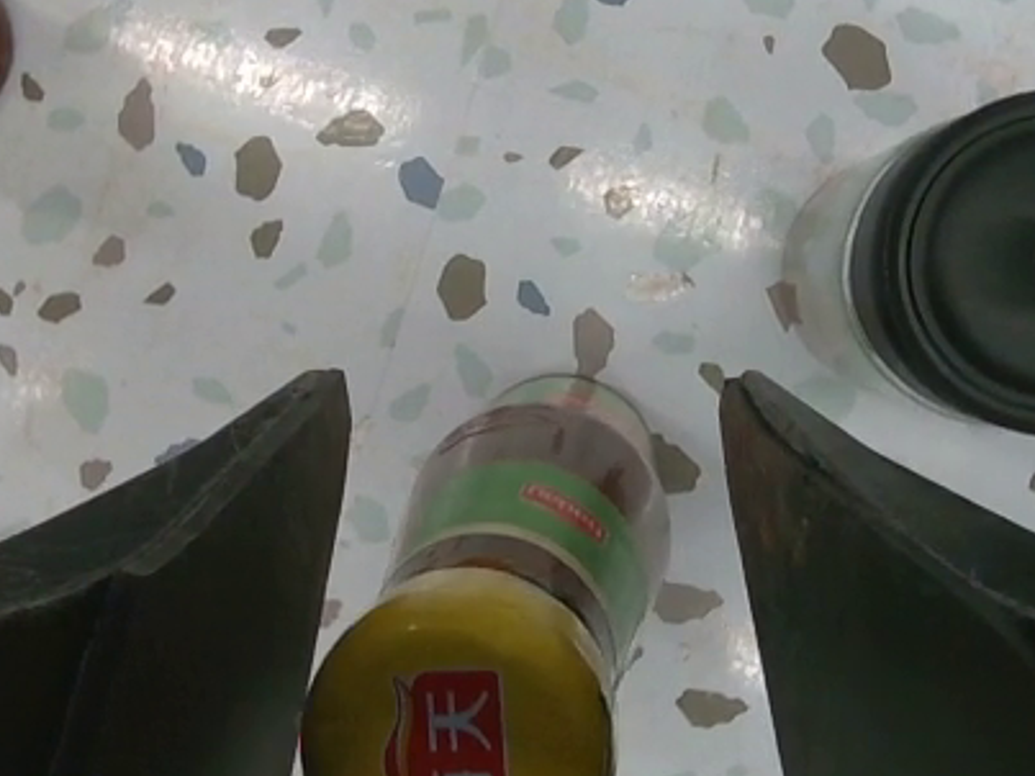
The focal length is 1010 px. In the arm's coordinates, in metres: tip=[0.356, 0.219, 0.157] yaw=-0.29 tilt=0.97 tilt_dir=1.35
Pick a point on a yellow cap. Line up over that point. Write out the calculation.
Yellow cap: at (458, 749)
Where the gripper would land: (581, 382)
Gap right in the picture ~ -0.003 m
Gap up in the picture ~ -0.035 m
Picture right, in the arm's axes = (cos(yaw), sin(yaw)) = (cos(-0.29), sin(-0.29)) = (0.958, -0.286)
Picture up, in the arm's axes = (-sin(yaw), cos(yaw)) = (0.286, 0.958)
Move = gap right * picture right + gap up * picture up = -0.003 * (0.958, -0.286) + (-0.035) * (0.286, 0.958) = (-0.013, -0.033) m
Goal = tip + move = (0.356, 0.219) + (-0.013, -0.033) = (0.343, 0.186) m
Distance to move = sqrt((-0.013)**2 + (-0.033)**2) = 0.035 m
Lined up before moving (within 0.02 m)? 0.035 >= 0.02, so no
